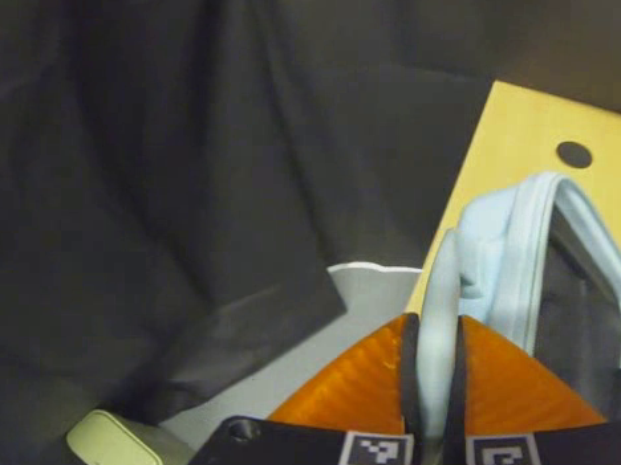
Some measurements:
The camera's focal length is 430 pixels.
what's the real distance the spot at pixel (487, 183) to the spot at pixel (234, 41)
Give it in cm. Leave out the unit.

44.5

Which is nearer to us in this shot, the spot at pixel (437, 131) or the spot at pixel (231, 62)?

spot at pixel (231, 62)

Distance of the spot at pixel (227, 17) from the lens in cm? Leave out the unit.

55.6

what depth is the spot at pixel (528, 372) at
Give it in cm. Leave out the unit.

10.0

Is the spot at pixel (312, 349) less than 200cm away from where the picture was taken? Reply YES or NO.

YES

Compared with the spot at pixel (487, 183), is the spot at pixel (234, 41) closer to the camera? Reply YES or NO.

NO

